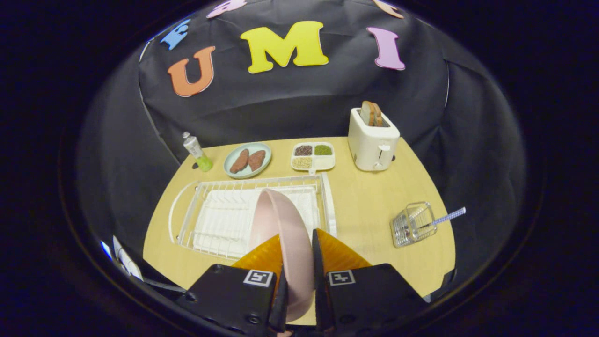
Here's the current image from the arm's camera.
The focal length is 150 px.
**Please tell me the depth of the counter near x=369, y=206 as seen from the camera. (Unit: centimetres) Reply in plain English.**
Roughly 39.1 cm from the viewpoint.

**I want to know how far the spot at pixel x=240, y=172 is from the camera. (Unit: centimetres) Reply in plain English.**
54.6 cm or so.

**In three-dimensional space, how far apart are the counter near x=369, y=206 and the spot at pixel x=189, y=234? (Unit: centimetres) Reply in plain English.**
About 58.9 cm.

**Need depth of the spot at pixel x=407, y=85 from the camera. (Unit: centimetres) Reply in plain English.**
Approximately 49.0 cm.

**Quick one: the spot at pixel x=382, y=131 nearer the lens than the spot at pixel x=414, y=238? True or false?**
False

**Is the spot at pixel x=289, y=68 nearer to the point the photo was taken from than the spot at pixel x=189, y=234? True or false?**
False

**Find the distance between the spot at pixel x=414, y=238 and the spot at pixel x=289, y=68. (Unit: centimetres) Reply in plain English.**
approx 78.2 cm

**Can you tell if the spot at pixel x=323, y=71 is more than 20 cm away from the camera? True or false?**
True

